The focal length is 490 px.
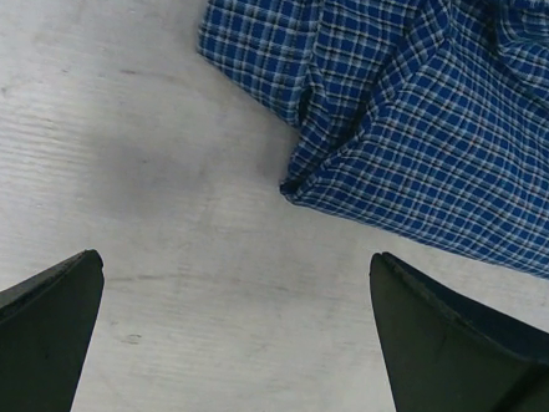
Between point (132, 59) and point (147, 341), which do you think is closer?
point (132, 59)

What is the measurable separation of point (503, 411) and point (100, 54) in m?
0.163

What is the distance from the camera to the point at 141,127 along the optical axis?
18.6 centimetres

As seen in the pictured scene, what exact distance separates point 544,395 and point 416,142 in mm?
134

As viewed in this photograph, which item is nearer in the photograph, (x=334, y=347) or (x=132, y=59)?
(x=132, y=59)

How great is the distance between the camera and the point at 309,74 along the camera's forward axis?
171 mm

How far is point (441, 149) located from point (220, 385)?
154 mm

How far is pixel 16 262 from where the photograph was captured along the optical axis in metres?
0.199

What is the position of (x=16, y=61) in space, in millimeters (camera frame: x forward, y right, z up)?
(168, -91, 51)

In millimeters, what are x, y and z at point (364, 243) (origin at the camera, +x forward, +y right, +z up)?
(225, 41, -17)

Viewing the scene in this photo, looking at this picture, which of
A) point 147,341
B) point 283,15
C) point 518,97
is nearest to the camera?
point 283,15

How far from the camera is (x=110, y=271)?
8.22 inches

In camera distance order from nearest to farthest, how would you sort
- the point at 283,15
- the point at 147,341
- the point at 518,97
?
the point at 283,15 < the point at 518,97 < the point at 147,341

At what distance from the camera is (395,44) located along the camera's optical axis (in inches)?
6.98

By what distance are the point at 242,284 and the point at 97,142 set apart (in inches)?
3.49

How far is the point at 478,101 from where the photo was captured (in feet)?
0.611

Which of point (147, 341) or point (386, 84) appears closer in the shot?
point (386, 84)

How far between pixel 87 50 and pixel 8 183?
0.061m

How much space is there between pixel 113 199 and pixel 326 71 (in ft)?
0.319

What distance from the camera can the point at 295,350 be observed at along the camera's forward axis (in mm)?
244

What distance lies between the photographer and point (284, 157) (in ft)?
0.662

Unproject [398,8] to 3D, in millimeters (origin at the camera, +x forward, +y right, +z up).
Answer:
(176, 44, 71)

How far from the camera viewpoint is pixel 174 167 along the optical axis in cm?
19.5
